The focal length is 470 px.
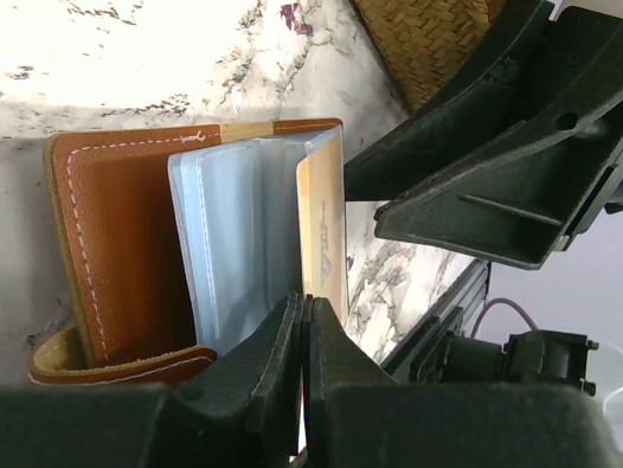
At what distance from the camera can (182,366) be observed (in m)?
0.10

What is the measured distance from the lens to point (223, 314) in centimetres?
11.7

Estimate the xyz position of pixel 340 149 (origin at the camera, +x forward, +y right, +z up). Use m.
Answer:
(0.183, 0.011, 0.033)

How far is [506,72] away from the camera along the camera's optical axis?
0.686 feet

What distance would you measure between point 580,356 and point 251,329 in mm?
407

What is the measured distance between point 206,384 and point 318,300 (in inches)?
2.43

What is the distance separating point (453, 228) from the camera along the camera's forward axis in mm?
191

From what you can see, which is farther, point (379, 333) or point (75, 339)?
point (379, 333)

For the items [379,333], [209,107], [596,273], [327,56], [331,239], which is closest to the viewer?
[209,107]

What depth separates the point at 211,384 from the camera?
3.05 inches

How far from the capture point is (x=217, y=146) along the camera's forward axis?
0.12 m

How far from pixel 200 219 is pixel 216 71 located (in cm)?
6.5

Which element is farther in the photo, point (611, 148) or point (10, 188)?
point (611, 148)

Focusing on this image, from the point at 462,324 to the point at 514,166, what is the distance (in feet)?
1.50

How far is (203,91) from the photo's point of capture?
0.15 metres

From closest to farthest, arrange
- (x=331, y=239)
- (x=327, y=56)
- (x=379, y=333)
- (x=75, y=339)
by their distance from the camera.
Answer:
1. (x=75, y=339)
2. (x=331, y=239)
3. (x=327, y=56)
4. (x=379, y=333)

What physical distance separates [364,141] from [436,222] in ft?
0.30

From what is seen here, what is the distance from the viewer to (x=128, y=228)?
0.10 metres

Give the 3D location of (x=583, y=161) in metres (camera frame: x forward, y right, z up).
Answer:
(0.184, 0.110, 0.029)

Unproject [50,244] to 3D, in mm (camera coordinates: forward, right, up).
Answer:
(110, -61, -3)

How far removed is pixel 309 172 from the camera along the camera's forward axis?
14.5 centimetres

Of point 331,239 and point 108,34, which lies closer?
point 108,34

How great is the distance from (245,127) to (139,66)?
0.04m
